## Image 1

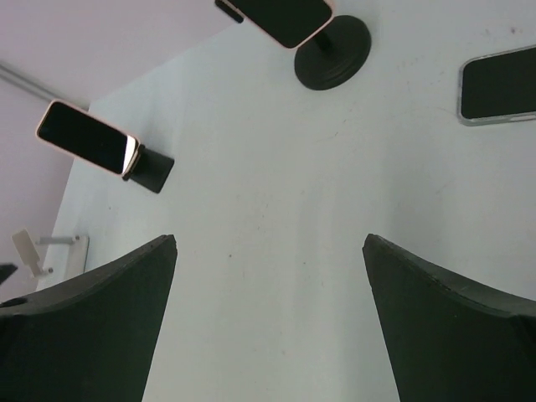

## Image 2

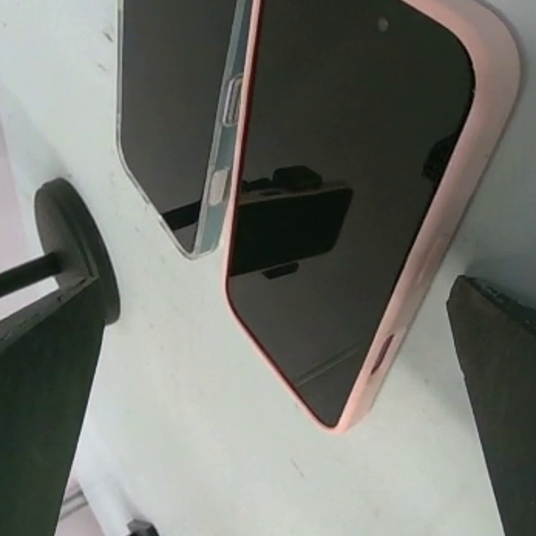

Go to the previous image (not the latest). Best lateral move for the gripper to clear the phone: left.
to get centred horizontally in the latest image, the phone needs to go left.
